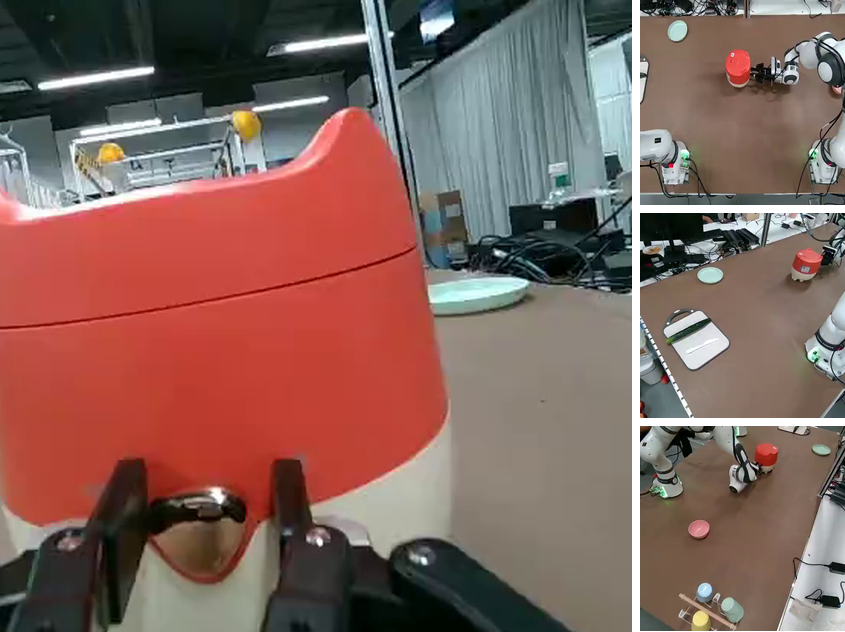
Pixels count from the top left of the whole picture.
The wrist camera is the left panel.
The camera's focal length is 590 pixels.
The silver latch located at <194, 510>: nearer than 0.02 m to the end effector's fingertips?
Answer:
yep
